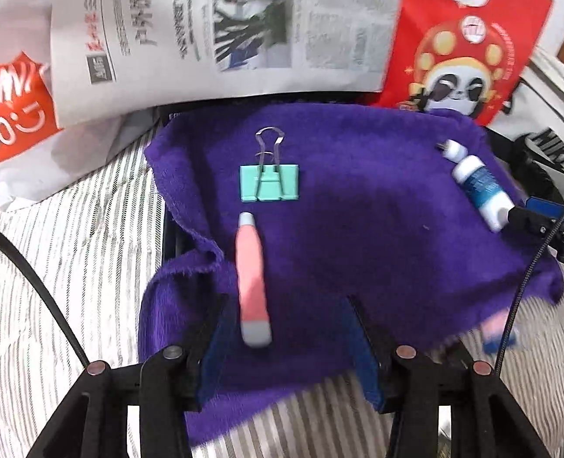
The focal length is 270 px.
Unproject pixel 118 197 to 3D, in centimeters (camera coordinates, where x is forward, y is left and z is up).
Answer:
(20.2, 14.3, 2.8)

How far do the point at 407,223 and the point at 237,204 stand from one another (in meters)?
0.14

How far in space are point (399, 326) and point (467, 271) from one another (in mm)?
88

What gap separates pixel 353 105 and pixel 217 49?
137mm

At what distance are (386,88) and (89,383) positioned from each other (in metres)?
0.31

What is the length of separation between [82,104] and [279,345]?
0.568ft

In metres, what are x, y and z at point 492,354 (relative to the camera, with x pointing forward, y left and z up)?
(0.150, -0.172, -0.103)

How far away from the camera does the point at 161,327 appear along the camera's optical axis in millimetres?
118

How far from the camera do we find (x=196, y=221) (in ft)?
0.53

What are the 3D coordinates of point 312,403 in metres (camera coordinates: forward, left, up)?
(0.136, -0.018, -0.105)

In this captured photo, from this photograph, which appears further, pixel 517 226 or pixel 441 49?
pixel 441 49

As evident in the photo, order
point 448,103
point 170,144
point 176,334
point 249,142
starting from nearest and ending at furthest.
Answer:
point 176,334
point 170,144
point 249,142
point 448,103

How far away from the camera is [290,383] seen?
5.41 inches

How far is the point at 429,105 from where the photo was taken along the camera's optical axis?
0.25 metres

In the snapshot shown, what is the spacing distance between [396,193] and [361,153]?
0.174 feet

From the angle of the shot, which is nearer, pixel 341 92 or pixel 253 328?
pixel 253 328

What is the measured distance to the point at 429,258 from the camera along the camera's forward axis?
0.19 m

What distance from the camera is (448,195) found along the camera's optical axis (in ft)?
0.75

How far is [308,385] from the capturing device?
139mm

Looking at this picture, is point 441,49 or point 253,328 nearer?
point 253,328

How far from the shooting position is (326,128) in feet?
0.76

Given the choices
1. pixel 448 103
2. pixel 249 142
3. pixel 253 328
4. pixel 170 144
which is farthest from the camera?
pixel 448 103

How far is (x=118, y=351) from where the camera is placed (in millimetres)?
140
